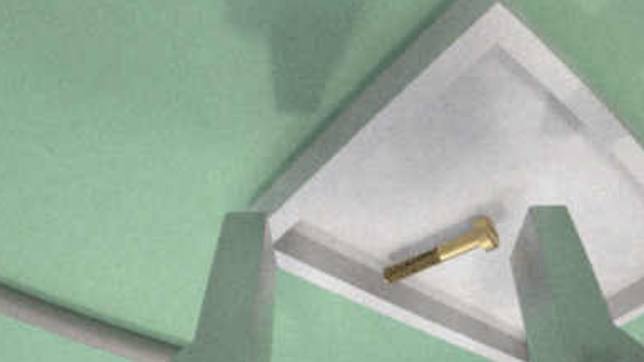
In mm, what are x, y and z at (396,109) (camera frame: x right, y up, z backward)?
(15, 14, -103)

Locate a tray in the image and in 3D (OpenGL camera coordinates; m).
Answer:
(489, 172), at (0.041, 0.002, -0.126)

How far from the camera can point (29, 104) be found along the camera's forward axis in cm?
12.2

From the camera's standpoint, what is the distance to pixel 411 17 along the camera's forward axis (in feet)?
0.336

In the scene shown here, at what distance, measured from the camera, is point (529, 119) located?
11.4cm

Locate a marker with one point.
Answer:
[67, 322]

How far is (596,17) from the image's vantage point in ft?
0.319

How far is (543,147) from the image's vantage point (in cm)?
11.9

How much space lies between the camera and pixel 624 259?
148 millimetres

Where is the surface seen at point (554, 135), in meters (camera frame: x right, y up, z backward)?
(0.055, 0.011, -0.117)

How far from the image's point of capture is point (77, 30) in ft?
0.352

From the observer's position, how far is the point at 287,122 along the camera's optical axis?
0.405 ft

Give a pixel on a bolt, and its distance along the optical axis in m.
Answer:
(446,251), 0.139 m
